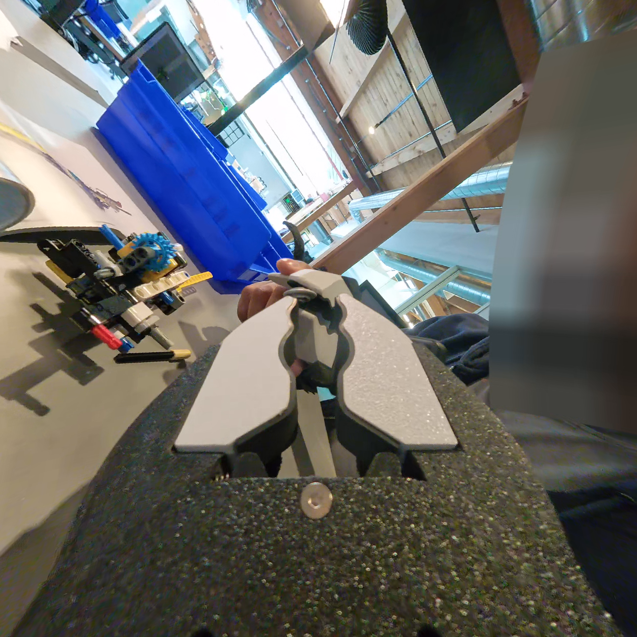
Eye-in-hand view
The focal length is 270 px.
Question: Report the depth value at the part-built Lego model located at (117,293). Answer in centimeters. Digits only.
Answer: 12.9

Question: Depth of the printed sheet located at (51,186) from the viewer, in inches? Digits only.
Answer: 6.9

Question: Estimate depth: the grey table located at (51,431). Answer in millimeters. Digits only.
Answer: 107

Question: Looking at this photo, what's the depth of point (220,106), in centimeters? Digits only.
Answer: 499.9

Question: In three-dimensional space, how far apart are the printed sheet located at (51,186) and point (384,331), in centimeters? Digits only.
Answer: 23.1

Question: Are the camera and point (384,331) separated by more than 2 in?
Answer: Yes.

